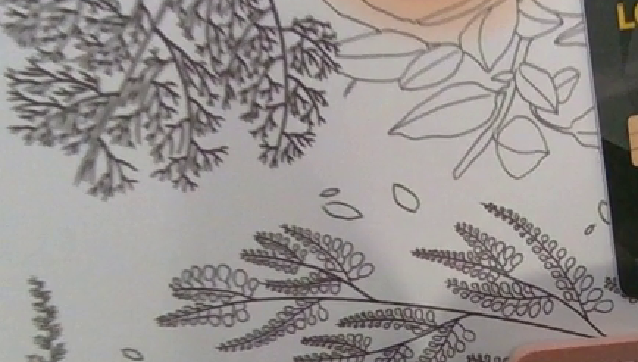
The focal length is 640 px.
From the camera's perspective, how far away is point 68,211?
0.10 m

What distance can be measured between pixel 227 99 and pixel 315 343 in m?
0.04

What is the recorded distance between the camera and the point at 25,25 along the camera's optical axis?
9.7cm

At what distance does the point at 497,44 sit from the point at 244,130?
42 mm

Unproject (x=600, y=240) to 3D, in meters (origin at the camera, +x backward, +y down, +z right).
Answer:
(-0.103, 0.010, 0.047)

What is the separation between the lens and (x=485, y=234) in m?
0.10

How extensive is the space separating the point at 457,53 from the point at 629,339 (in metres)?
0.06

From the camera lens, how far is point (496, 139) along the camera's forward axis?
10.0cm

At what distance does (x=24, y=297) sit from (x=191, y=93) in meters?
0.04

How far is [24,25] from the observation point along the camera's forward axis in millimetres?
97

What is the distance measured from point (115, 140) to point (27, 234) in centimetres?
1.9

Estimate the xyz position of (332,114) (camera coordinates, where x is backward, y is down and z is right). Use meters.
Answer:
(-0.099, -0.010, 0.002)

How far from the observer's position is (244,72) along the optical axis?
9.8 centimetres

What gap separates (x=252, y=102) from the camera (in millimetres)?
99

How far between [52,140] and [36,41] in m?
0.01

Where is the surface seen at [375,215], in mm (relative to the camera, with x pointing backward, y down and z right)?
(-101, 5, 9)

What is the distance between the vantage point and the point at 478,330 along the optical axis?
104 millimetres

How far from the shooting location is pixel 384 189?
3.96 inches
